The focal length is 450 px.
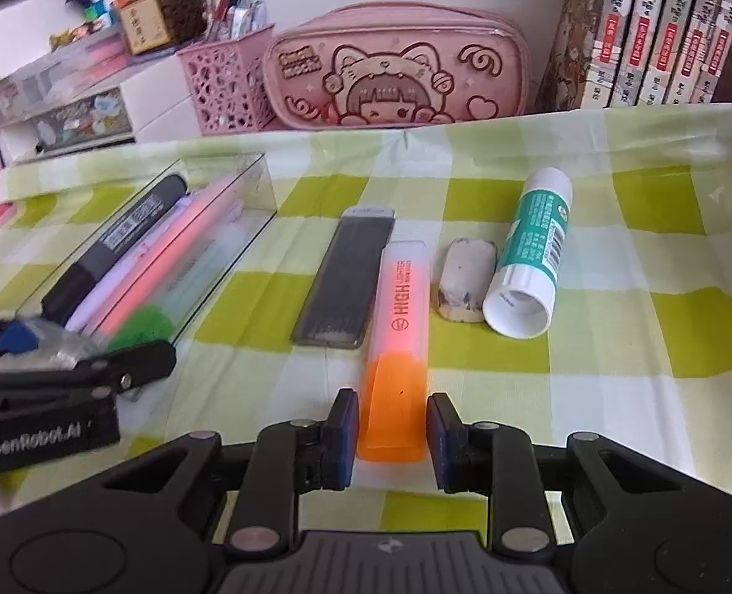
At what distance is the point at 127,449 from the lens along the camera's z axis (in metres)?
0.174

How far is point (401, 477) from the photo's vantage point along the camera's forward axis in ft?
0.502

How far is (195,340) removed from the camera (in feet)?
0.720

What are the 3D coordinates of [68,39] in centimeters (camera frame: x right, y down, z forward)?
(-30.1, -25.5, 33.5)

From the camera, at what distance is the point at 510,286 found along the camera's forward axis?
0.179 m

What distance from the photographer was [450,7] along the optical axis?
0.343 metres

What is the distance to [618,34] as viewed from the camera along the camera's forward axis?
0.692 feet

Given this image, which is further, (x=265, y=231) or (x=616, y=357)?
(x=265, y=231)

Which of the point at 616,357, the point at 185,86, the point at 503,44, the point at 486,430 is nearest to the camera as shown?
the point at 486,430

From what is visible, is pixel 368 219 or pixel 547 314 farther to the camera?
pixel 368 219

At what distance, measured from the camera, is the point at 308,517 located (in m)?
0.146

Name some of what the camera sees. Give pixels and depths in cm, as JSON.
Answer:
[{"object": "orange highlighter", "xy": [397, 350], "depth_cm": 16.4}, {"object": "glue stick", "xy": [531, 257], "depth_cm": 18.9}, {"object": "grey lead case", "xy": [341, 277], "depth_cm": 23.7}, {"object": "eraser", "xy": [466, 279], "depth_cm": 21.2}]

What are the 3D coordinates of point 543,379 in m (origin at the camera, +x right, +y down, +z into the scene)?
(0.071, 0.034, 0.174)

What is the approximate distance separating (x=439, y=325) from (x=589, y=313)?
0.071 meters

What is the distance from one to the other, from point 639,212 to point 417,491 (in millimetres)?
217

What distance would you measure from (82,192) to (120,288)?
0.243 metres

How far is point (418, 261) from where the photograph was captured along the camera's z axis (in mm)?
223

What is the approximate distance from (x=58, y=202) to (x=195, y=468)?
0.455 metres
